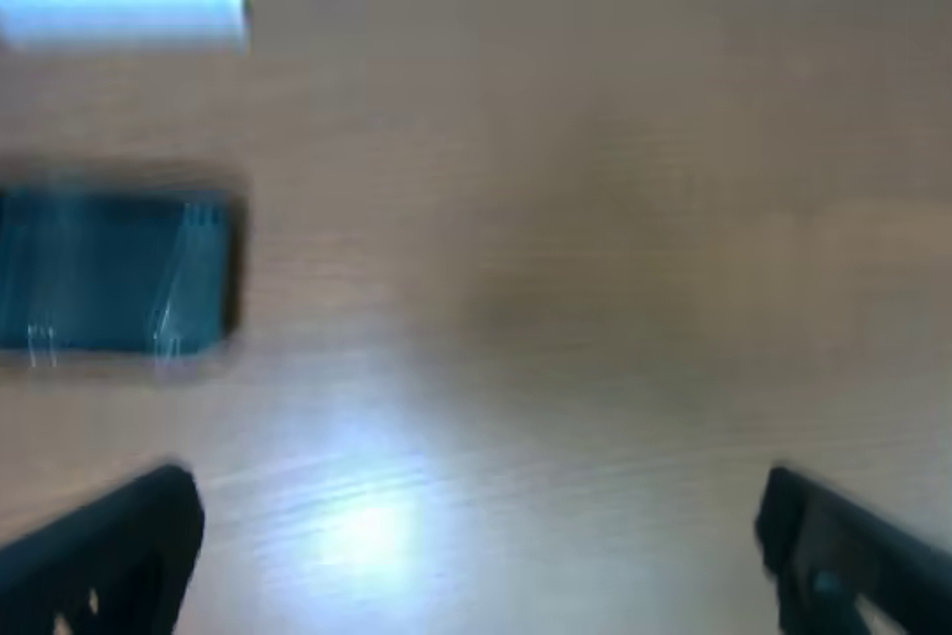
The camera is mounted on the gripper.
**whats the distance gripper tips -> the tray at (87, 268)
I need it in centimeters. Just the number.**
43.1

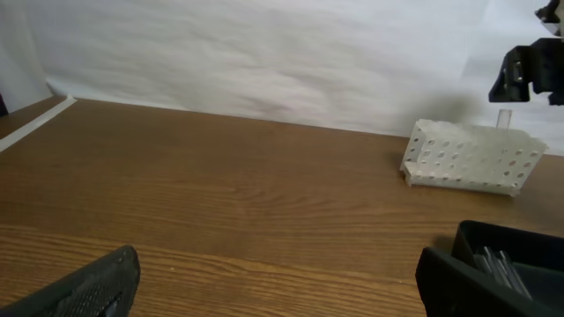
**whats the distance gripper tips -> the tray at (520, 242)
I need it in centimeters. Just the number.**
37.6

